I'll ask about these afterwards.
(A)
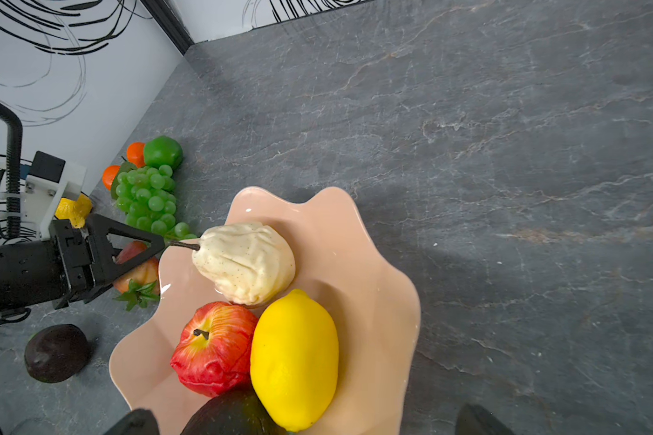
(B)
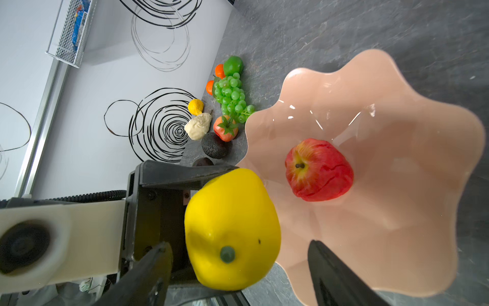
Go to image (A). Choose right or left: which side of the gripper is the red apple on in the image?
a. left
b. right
a
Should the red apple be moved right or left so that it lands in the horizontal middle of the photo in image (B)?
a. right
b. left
b
